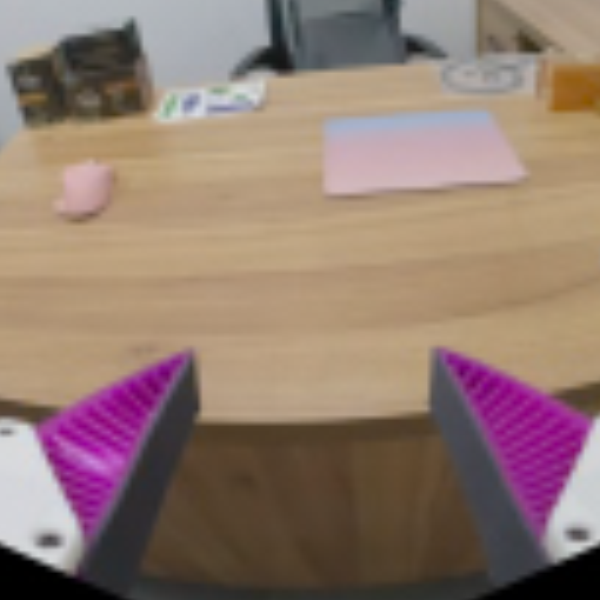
Roughly how much farther back than the spot at pixel (314, 102) is the spot at pixel (450, 8)?
96.4 cm
Roughly how much farther back than the spot at pixel (114, 414) is the spot at pixel (79, 2)?
164.6 cm
Roughly how much farther back than the spot at pixel (326, 255) is the spot at pixel (297, 38)?
84.0 cm
What's the depth of the spot at pixel (79, 185) in this frame?
64.8 cm
